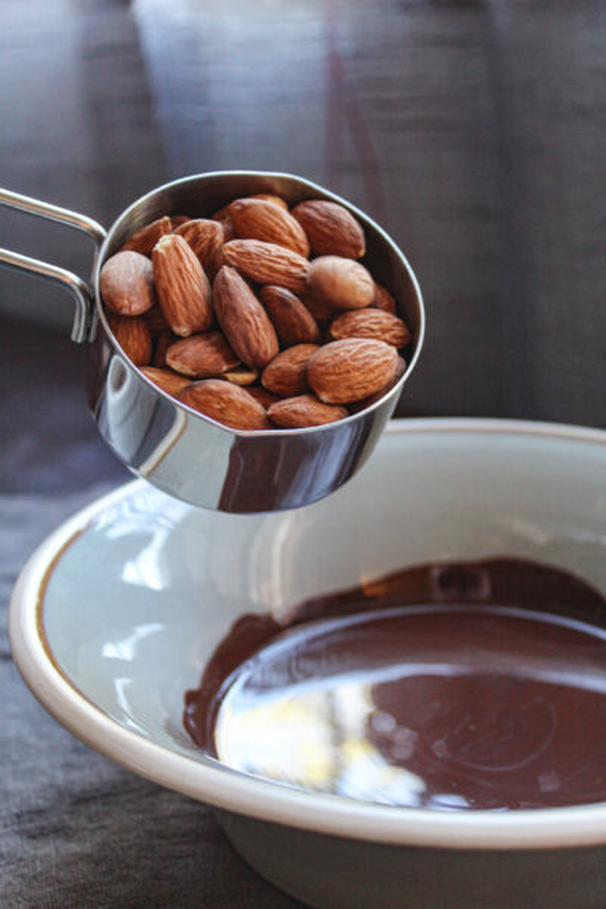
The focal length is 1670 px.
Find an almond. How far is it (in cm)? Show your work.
Location: (244, 318)
Edges: (221, 268), (264, 365)
Span in pixels = sqrt((264 - 221)**2 + (365 - 268)**2) = 106 px
Actual span ~ 2.3 cm
Depth = focal length * actual span / span in pixels = 1670 * 2.3 / 106 = 36.2 cm
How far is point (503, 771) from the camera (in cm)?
35.8
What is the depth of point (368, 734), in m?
0.373
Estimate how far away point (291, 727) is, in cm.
37.9
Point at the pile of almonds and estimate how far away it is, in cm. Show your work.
Location: (258, 312)
Edges: (100, 279), (403, 346)
Span in pixels = sqrt((403 - 100)**2 + (346 - 279)**2) = 310 px
Actual span ~ 6.9 cm
Depth = focal length * actual span / span in pixels = 1670 * 6.9 / 310 = 37.2 cm
